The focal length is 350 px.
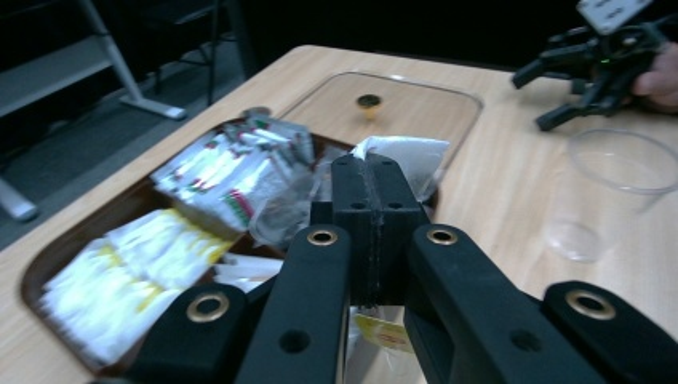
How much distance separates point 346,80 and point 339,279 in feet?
1.754

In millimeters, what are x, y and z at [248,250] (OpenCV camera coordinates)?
(-72, 46, 275)

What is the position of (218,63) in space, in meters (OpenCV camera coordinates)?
(-0.808, -0.864, 2.312)

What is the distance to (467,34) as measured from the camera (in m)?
0.864

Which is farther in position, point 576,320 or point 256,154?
point 256,154

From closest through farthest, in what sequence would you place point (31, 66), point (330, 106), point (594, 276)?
point (594, 276) → point (330, 106) → point (31, 66)

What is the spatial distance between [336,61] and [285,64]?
94mm

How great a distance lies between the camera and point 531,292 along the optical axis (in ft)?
0.911

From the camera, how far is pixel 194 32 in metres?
2.351

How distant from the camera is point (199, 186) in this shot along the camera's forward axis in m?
0.316

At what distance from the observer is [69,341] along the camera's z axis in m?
0.232

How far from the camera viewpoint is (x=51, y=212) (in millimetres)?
1410

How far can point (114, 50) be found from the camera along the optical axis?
181.9 centimetres

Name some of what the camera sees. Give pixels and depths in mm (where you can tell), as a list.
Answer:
- tray [56,258]: 278 mm
- white tea bag [408,157]
- cup [616,188]: 225 mm

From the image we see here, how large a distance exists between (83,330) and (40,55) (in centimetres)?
215.9

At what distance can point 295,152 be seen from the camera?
13.10 inches

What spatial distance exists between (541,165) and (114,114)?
2.217 metres

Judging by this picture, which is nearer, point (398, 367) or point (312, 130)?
point (398, 367)
